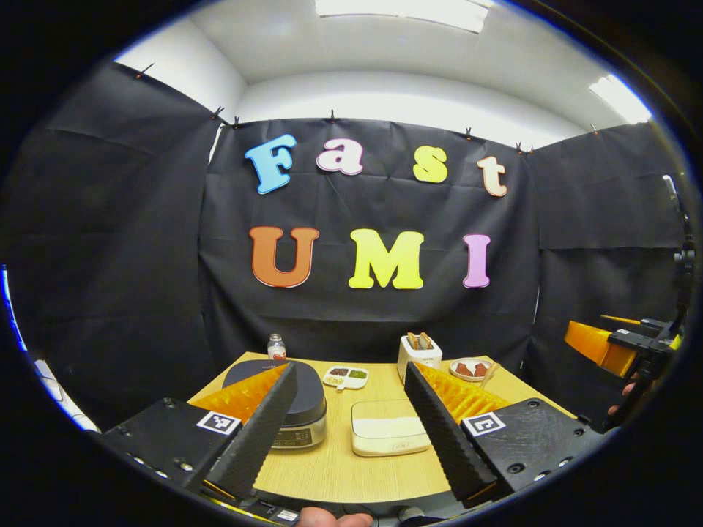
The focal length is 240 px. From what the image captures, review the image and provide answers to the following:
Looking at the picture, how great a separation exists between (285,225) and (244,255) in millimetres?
244

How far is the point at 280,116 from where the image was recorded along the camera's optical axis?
40.29 inches

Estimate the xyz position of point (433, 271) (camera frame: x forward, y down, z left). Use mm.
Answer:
(1017, 39, -371)

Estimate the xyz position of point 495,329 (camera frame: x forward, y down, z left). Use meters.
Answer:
(0.922, 0.358, -0.684)

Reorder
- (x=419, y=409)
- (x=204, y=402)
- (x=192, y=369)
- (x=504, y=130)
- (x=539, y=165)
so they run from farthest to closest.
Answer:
(x=504, y=130) > (x=539, y=165) > (x=192, y=369) > (x=419, y=409) > (x=204, y=402)

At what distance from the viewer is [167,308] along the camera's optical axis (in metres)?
0.716

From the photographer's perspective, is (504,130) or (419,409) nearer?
(419,409)

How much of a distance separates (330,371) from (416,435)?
0.449 metres

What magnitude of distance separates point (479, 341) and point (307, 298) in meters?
0.829

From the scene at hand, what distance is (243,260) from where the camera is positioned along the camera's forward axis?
3.228 ft

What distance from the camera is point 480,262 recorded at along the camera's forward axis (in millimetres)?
981

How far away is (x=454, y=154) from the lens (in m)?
1.040

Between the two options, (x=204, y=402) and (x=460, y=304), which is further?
(x=460, y=304)

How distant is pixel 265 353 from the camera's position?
966mm

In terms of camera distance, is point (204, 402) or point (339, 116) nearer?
point (204, 402)

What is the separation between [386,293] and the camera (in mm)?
1024

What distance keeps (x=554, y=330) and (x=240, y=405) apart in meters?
1.318

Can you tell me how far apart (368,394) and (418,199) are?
3.110 ft

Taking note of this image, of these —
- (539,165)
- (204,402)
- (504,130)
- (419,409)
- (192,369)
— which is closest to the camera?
(204,402)

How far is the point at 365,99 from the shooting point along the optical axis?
108.3 centimetres

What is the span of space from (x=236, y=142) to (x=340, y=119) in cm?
57.7

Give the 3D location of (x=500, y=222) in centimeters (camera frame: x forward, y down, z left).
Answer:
(97.3, -23.2, -73.4)

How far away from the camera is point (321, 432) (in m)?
0.351
